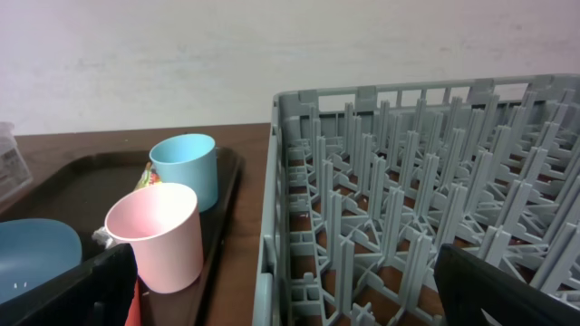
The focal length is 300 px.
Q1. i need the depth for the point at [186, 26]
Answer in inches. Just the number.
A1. 21.2

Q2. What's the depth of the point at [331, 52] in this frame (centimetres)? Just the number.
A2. 55.0

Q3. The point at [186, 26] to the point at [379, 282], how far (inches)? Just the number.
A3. 20.7

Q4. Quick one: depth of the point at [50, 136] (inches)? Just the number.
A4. 25.4

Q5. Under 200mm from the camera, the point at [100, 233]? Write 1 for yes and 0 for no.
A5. 0

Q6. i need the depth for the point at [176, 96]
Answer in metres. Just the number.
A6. 0.606

